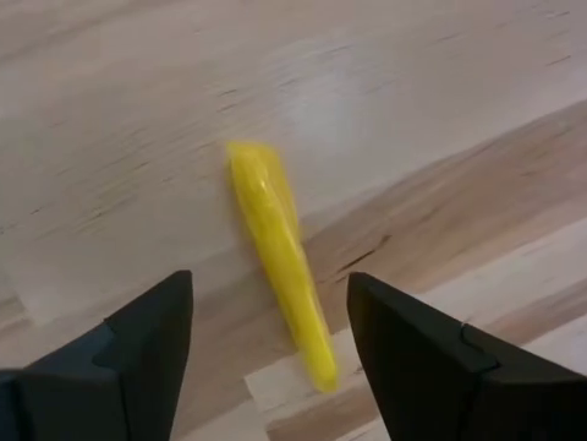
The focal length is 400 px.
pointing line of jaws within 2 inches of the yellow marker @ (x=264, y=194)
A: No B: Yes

B: Yes

